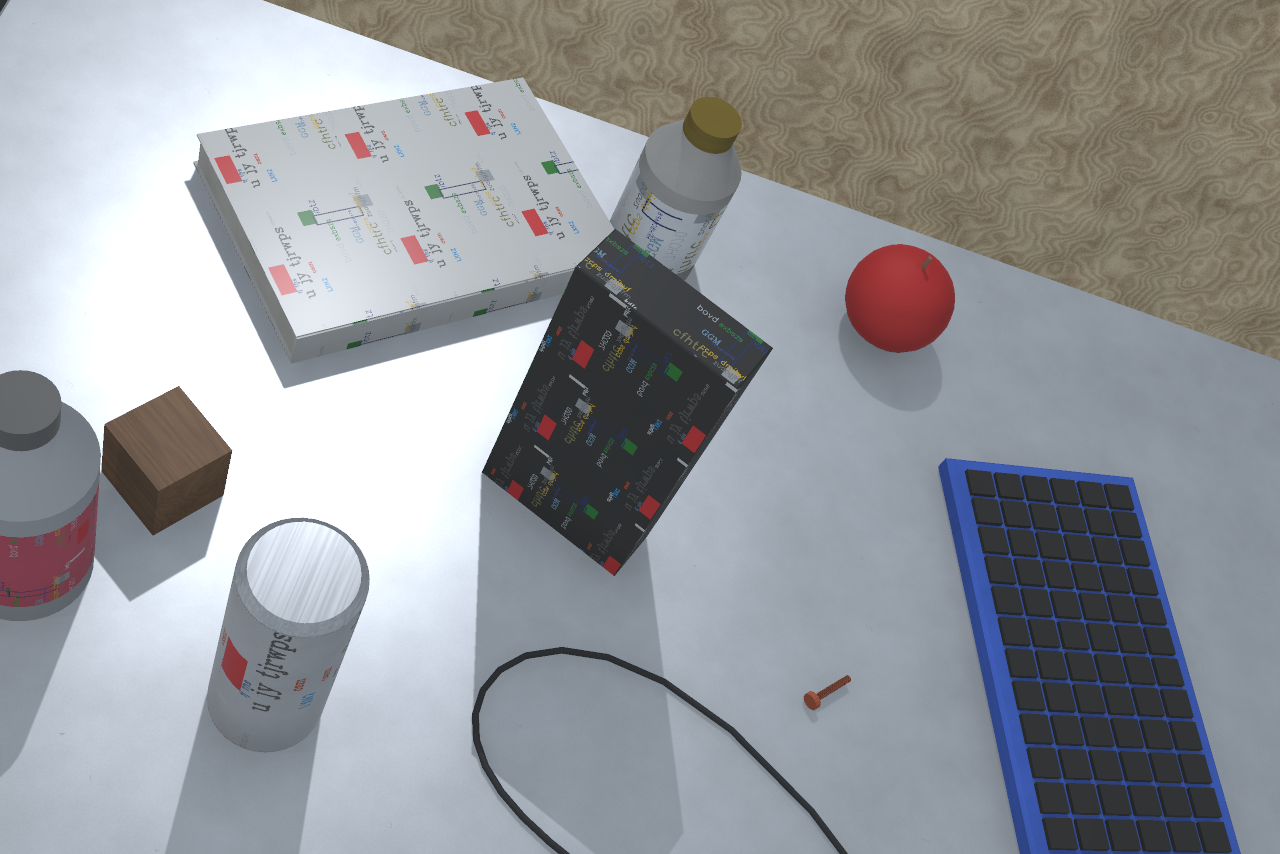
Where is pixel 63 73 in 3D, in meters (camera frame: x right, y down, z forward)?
(-0.327, -0.200, 0.881)

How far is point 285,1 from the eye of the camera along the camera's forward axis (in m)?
1.333

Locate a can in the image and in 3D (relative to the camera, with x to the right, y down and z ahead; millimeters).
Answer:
(285, 632), at (-138, 80, 605)

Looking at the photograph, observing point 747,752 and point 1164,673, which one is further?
point 1164,673

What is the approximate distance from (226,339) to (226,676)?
225 millimetres

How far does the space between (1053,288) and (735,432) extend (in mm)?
286

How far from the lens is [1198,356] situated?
3.461ft

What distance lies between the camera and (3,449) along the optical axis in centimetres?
61.9

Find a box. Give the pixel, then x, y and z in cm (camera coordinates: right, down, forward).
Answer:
(621,400), at (-0.9, -1.2, 72.3)

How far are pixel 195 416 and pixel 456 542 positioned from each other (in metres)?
0.146

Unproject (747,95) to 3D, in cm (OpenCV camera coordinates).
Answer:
(9.3, -28.5, 133.8)

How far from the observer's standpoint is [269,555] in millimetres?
616

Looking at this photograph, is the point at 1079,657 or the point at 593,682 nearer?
the point at 593,682

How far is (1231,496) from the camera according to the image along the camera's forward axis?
99.4cm

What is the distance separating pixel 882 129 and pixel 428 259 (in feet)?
1.992

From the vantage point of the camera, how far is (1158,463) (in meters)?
0.989

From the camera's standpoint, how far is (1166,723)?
86.0cm

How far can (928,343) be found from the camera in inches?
37.14

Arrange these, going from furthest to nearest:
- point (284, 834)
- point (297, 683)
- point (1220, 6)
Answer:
point (1220, 6), point (284, 834), point (297, 683)
